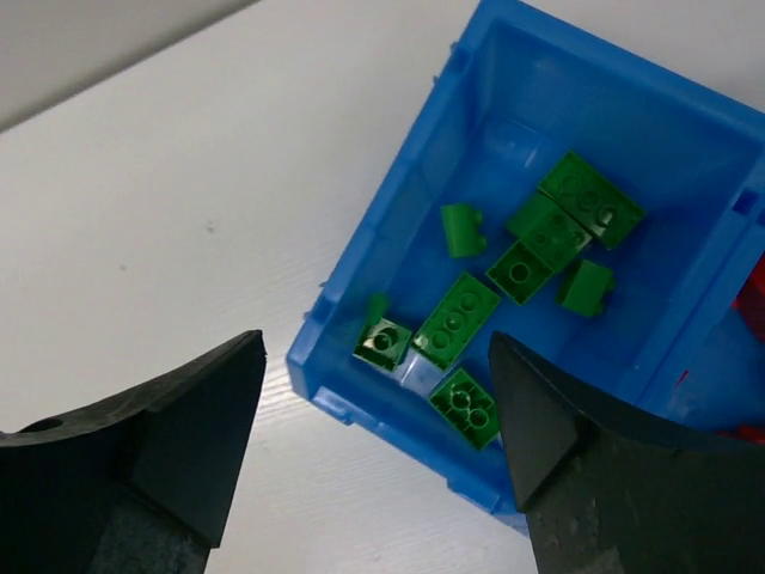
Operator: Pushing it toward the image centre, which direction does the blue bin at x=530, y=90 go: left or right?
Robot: Left
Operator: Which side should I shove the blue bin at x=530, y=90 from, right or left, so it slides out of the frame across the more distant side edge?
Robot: Right
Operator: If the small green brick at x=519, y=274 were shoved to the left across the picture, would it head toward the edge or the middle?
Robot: The middle
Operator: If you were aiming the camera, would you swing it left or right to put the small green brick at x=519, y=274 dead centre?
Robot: Right
